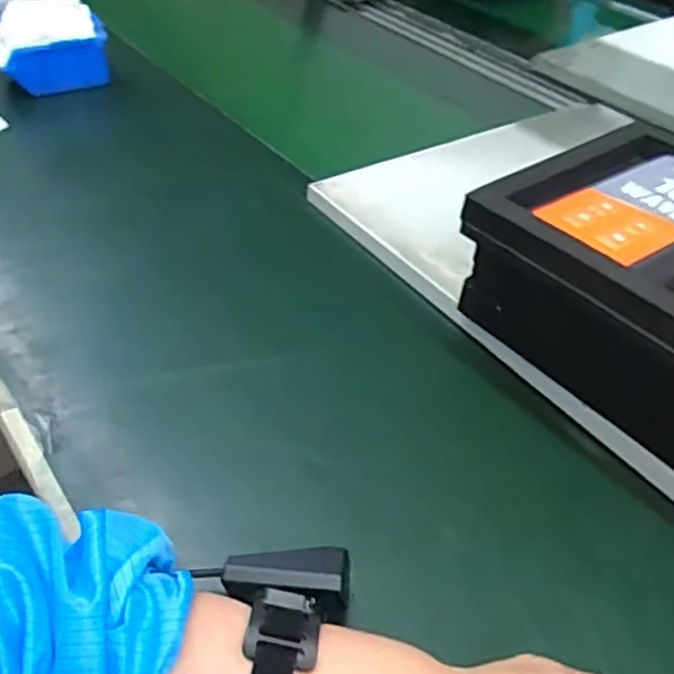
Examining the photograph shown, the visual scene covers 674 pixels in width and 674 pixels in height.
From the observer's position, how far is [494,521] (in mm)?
469

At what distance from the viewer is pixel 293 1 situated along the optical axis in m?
1.289

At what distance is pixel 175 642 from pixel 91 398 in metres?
0.242

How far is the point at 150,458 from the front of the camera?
484 mm

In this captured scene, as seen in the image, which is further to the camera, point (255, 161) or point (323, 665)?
point (255, 161)

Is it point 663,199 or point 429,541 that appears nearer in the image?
point 429,541

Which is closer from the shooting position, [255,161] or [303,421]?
[303,421]

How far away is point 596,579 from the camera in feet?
1.447

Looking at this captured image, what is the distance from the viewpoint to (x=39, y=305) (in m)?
0.586

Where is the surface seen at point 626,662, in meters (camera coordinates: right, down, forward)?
(0.164, 0.185, 0.407)

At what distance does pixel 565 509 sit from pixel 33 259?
19.68 inches

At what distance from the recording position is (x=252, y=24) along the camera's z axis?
1395 millimetres

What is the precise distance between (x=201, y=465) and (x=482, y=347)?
0.791 ft

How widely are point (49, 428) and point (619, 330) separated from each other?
40.4 centimetres

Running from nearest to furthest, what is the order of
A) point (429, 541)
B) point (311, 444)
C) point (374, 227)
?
point (429, 541) < point (311, 444) < point (374, 227)

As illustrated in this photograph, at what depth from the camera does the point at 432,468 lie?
1.625 ft

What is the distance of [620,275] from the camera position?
425 mm

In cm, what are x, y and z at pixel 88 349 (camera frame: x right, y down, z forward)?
(-20.2, 1.0, 54.8)

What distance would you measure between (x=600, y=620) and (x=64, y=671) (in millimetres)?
304

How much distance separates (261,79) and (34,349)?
1.065 metres

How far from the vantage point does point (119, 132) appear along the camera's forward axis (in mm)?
811

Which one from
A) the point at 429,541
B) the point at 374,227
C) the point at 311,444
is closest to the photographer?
the point at 429,541

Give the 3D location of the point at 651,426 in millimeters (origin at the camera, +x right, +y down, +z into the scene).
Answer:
(217, 62, 495)
